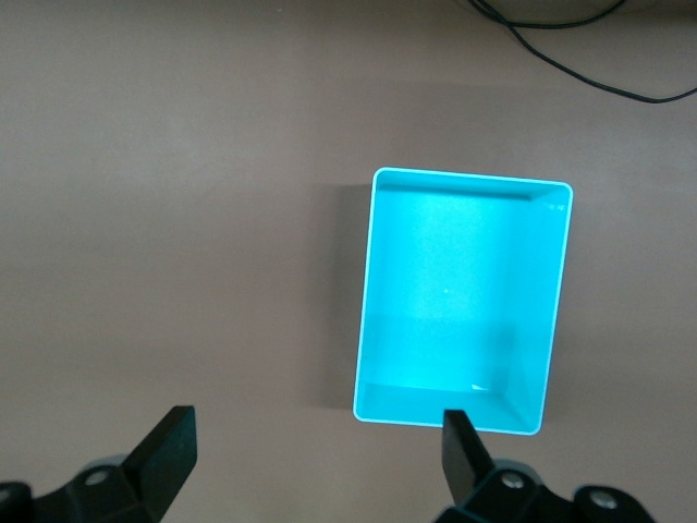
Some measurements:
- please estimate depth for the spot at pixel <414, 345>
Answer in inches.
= 25
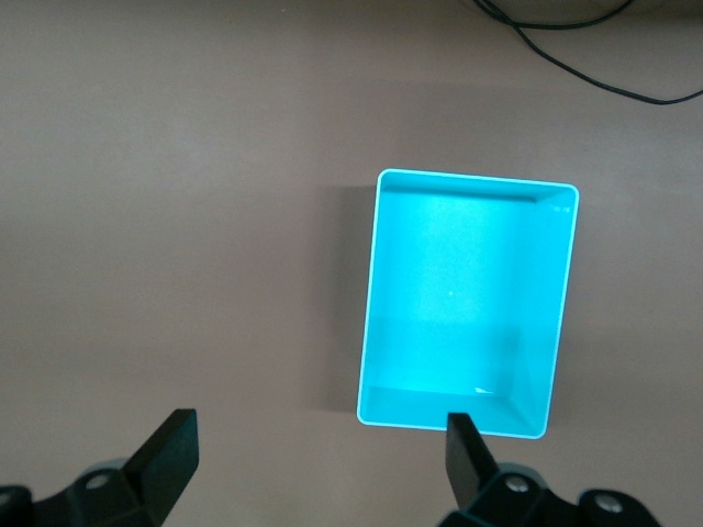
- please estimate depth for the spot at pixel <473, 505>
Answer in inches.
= 4
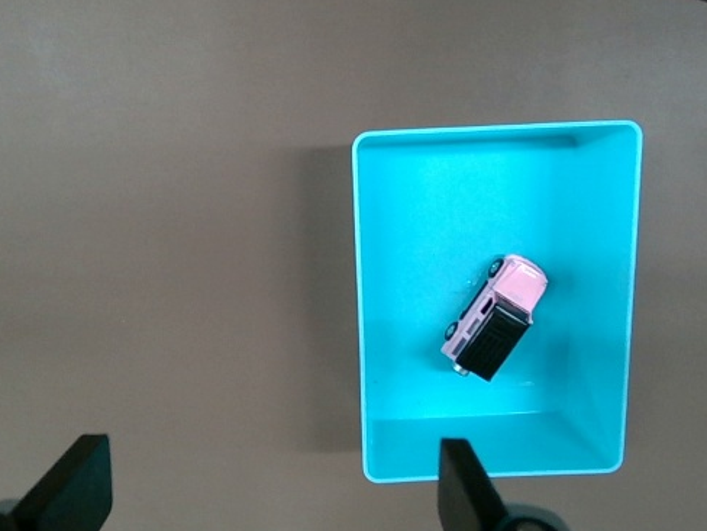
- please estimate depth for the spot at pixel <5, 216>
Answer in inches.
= 22
